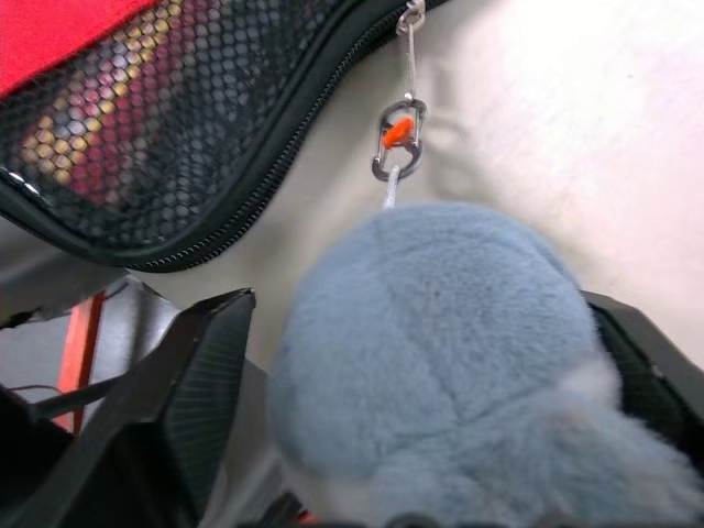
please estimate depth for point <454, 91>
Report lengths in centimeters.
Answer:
Its depth is about 13.4 centimeters.
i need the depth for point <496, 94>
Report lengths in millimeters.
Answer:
134 millimeters, roughly.
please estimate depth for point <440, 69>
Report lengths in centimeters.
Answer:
I'd say 13.5 centimeters.
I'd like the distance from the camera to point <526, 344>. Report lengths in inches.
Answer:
Somewhere near 2.7 inches.
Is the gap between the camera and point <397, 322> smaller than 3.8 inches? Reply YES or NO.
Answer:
YES.
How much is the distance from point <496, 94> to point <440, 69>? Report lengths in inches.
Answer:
Roughly 0.7 inches in a straight line.
